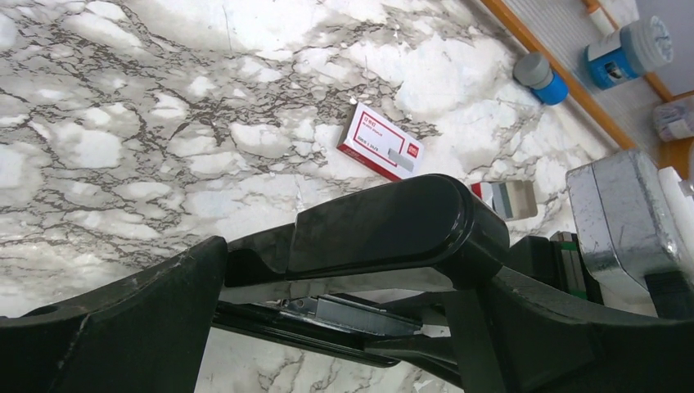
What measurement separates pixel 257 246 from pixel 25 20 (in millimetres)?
176

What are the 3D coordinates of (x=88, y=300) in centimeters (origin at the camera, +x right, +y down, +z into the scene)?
(-6.1, 2.3, 8.1)

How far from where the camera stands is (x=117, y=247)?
0.604ft

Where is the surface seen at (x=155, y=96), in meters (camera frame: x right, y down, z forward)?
(-0.114, -0.061, 0.205)

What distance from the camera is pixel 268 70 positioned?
0.24 metres

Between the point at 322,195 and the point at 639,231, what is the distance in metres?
0.18

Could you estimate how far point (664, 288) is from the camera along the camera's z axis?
9.7 cm

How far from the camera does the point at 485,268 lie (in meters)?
0.09

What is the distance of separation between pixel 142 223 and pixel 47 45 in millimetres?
103

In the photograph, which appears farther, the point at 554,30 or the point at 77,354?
the point at 554,30

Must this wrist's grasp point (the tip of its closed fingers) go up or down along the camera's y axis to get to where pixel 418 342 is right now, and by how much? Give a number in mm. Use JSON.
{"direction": "down", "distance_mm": 60}

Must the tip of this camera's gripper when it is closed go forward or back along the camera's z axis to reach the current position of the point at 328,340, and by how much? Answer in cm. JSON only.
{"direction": "forward", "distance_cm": 6.6}

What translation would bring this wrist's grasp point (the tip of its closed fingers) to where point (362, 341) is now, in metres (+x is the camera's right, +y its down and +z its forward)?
(0.015, 0.070, 0.073)

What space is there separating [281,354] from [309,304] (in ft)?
0.15

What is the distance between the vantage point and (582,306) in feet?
0.25

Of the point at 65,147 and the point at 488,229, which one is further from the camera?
the point at 65,147

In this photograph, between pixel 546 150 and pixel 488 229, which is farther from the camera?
pixel 546 150

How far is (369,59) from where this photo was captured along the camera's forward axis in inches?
11.50

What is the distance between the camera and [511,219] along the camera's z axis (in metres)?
0.34

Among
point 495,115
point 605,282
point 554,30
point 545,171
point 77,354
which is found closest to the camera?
point 77,354

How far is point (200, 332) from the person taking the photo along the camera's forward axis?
0.12 meters

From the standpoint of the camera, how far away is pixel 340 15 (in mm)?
284

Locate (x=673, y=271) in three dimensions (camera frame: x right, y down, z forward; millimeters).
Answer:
(88, 19, 96)

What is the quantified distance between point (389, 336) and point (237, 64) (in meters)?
0.20

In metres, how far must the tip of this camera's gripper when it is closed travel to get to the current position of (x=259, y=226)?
0.09

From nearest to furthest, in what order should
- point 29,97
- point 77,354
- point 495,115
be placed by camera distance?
1. point 77,354
2. point 29,97
3. point 495,115

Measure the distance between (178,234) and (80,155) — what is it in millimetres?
63
